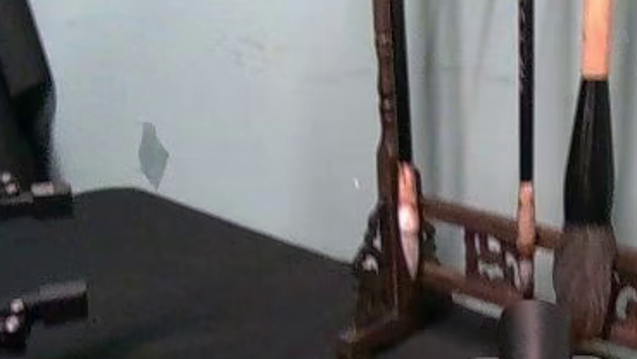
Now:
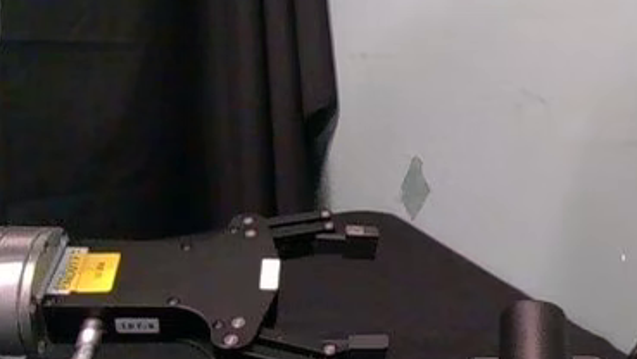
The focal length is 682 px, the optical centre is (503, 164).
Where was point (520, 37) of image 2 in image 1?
out of view
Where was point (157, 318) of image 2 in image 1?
out of view
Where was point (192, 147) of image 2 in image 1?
out of view
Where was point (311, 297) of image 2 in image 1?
[38, 283]
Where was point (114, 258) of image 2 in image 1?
out of view
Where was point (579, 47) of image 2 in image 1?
out of view
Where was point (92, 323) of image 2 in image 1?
out of view
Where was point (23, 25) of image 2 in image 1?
out of view
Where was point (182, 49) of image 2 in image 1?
out of view
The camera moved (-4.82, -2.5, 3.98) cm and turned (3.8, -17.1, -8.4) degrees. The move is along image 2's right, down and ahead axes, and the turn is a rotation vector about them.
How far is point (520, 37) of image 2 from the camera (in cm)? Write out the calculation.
In image 1: out of view, so can't triangulate
Depth by eye ≈ 60.7 cm
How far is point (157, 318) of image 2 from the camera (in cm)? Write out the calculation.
In image 1: out of view, so can't triangulate
Depth by eye ≈ 30.2 cm
